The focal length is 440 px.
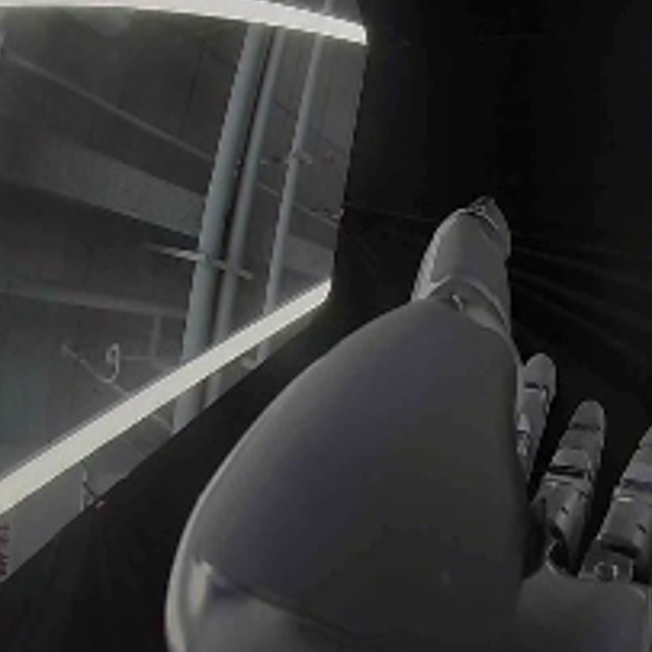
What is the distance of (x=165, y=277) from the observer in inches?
95.63

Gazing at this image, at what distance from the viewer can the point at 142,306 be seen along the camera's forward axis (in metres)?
2.36

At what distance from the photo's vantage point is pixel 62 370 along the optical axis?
2.19 m

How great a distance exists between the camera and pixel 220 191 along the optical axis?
2.22m

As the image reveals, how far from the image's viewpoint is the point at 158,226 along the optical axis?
7.673 ft

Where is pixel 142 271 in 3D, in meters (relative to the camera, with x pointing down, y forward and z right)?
(-0.228, 2.337, -1.020)

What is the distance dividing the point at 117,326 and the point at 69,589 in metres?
1.73

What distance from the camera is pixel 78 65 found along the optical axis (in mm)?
1862

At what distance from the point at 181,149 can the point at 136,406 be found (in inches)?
47.54

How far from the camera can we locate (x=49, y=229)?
6.433 ft

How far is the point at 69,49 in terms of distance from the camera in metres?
1.81

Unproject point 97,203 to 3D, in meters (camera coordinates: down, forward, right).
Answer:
(-0.466, 2.051, -1.166)

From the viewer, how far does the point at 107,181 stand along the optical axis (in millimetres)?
2064

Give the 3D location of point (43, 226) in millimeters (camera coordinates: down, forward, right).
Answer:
(-360, 1936, -1410)
